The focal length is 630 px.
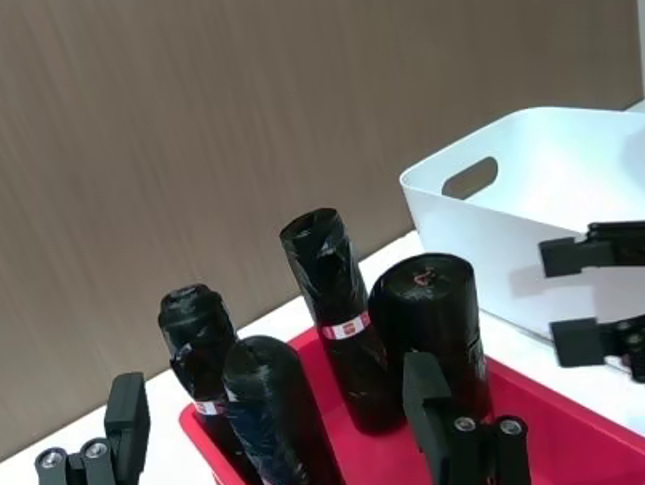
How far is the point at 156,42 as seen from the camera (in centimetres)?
51.5

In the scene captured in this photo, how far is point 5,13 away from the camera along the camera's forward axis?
446 millimetres

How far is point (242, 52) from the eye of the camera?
0.56m

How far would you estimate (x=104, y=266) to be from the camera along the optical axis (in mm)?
541

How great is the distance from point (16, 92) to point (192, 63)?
15.1 cm

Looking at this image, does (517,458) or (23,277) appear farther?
(23,277)

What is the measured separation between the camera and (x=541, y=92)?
30.58 inches

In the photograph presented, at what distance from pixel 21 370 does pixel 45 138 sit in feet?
0.65

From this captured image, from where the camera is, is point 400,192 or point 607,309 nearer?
point 607,309

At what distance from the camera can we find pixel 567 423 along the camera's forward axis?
0.37m

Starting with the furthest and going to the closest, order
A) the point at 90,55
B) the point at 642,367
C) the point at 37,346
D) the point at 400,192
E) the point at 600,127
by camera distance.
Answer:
the point at 400,192 > the point at 600,127 > the point at 37,346 > the point at 90,55 > the point at 642,367

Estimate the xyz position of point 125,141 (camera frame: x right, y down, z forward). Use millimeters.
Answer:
(-169, -86, 523)

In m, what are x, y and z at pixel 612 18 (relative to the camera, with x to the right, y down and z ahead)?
(0.363, -0.283, 0.810)

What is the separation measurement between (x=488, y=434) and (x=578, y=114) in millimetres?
510

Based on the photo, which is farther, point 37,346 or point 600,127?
point 600,127

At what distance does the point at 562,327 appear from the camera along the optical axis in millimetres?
283

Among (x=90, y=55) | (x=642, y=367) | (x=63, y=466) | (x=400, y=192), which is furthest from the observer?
(x=400, y=192)

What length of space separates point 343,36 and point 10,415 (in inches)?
18.21

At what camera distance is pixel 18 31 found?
454 mm

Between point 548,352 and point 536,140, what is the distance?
23.5 cm

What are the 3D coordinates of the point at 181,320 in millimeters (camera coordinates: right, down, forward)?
(-84, 46, 373)

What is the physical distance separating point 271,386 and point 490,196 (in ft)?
1.37

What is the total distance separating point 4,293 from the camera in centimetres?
49.9
